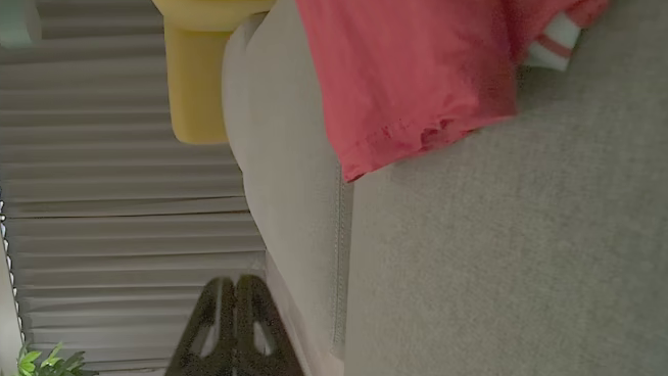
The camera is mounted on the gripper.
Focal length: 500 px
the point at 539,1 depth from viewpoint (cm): 15.8
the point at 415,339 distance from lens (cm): 26.0
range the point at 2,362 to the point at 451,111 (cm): 452.4
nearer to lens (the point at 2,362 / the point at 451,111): point at 451,111
